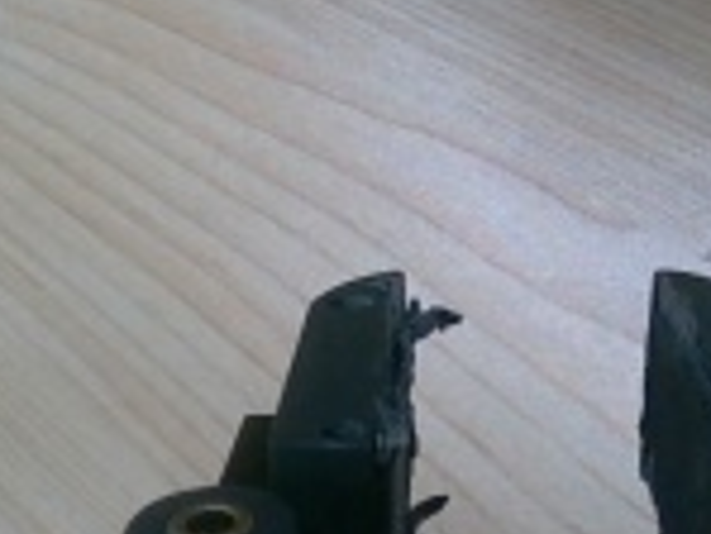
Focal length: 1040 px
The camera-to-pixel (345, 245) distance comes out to 187 millimeters.
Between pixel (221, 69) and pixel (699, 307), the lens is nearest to pixel (699, 307).
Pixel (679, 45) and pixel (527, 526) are 85 millimeters apart.
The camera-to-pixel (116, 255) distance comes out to 207 millimeters.
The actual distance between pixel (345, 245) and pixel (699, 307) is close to 101 millimeters.
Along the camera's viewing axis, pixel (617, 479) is 153 millimeters out.
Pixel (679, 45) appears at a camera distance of 173 millimeters.
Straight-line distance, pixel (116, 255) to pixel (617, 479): 107 millimeters.
